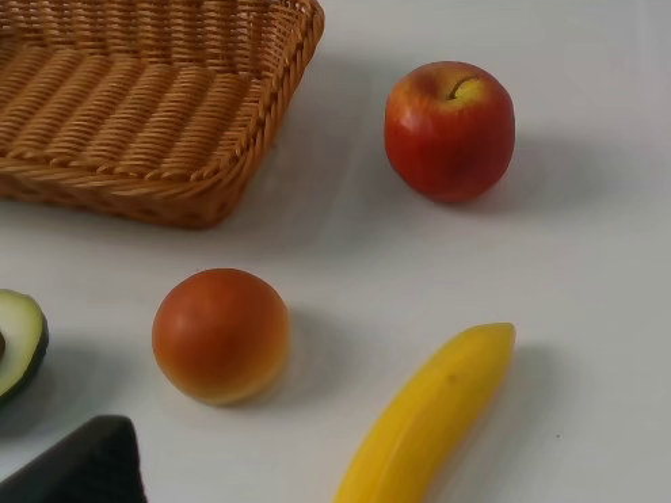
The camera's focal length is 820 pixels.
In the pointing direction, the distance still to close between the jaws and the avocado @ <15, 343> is 10.2 inches.
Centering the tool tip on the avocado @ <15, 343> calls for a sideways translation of 7.8 inches left.
